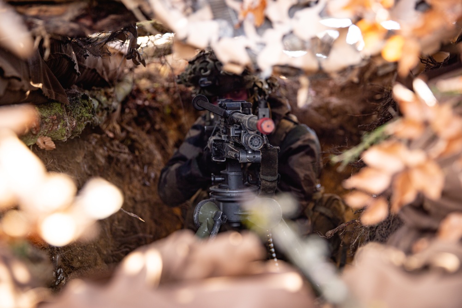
From the viewpoint of this photo, the mossy log is 1.71 m away.
Of the gun barrel and the camouflage helmet, the one with the larger depth is the camouflage helmet.
How much farther the spot at (239, 223) is than the spot at (409, 37) from the camera: 0.55 m.
